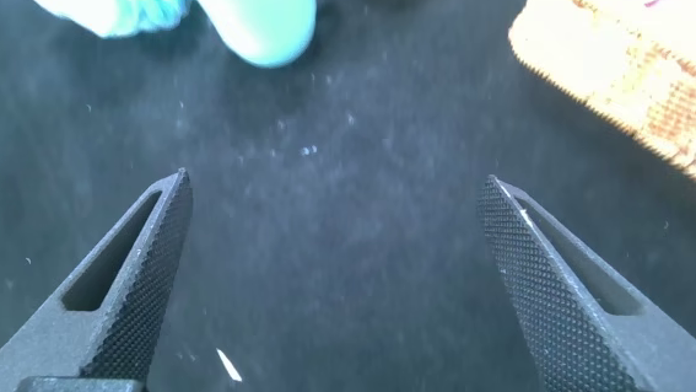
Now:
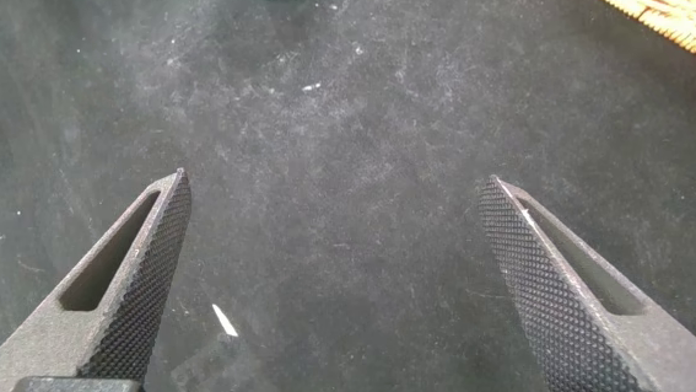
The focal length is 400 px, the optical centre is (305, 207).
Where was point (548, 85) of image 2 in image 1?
[514, 157]
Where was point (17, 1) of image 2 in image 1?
[32, 61]
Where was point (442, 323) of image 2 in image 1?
[428, 369]
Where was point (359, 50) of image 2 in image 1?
[351, 120]
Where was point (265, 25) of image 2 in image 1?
[267, 94]
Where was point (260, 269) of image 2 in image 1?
[263, 318]
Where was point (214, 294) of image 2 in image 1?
[219, 341]
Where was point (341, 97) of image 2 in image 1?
[336, 161]
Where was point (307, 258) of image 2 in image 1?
[306, 308]
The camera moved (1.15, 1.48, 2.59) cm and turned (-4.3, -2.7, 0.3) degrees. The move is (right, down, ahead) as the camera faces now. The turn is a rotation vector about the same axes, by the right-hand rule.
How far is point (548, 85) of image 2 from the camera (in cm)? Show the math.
In image 1: (514, 157)
Lens distortion: small
Without the rotation = (514, 157) rotated by (4.3, 2.7, -0.3) degrees = (541, 123)
Disparity in y = 123 - 85 = 38 px
Pixels from centre = 123 - 207 = -84 px
Depth = (focal length * move down - pixels from centre * move ahead) / disparity = (400 * 1.48 - (-84) * 2.59) / 38 = (592 - (-217.56)) / 38 = 809.56 / 38 = 21.3 cm
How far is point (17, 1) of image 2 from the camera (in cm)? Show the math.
In image 1: (32, 61)
Lens distortion: small
Without the rotation = (32, 61) rotated by (4.3, 2.7, -0.3) degrees = (50, 33)
Disparity in x = 50 - 17 = 33 px
Pixels from centre = 50 - 305 = -255 px
Depth = (focal length * move right - pixels from centre * move ahead) / disparity = (400 * 1.15 - (-255) * 2.59) / 33 = (460 - (-660.45)) / 33 = 1120.45 / 33 = 34.0 cm
